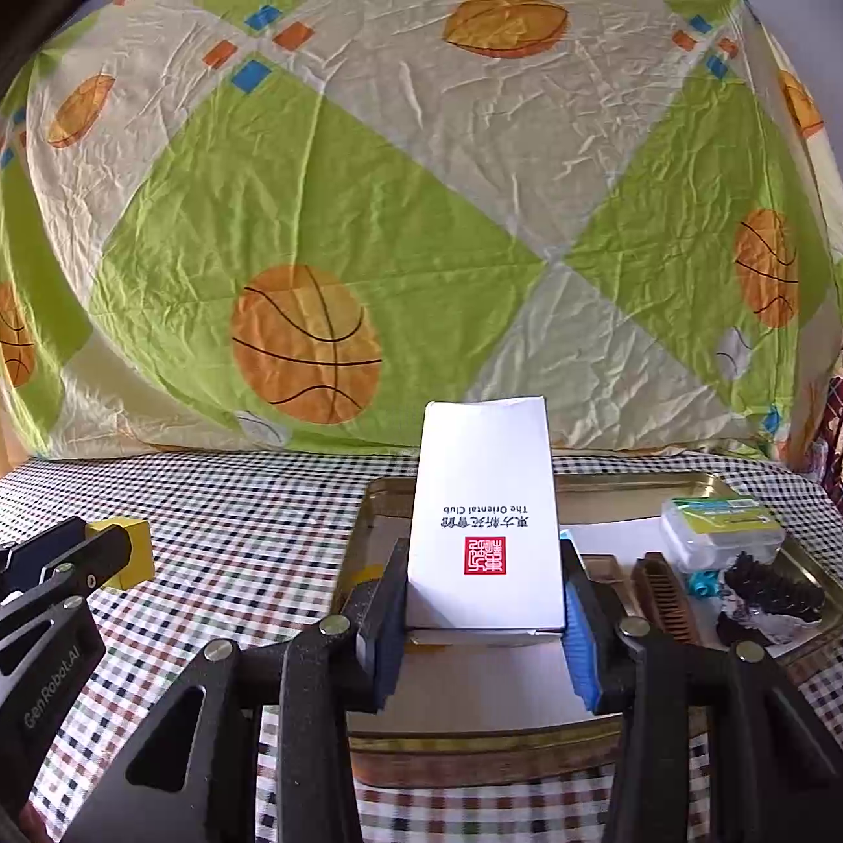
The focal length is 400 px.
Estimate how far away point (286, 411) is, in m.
0.37
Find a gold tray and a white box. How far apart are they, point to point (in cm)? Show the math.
Gold tray: pixel (410, 759), depth ~ 10.6 cm
White box: pixel (485, 572), depth ~ 9.9 cm
Gap across the image ~ 8.1 cm
Depth gap = 10.6 - 9.9 = 0.7 cm
Distance = sqrt(gap across the image**2 + depth gap**2) = sqrt(8.1**2 + 0.7**2) = 8.1 cm
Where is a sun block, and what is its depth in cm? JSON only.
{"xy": [143, 539], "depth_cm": 13.2}
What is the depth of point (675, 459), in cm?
43.6
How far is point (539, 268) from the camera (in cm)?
35.5
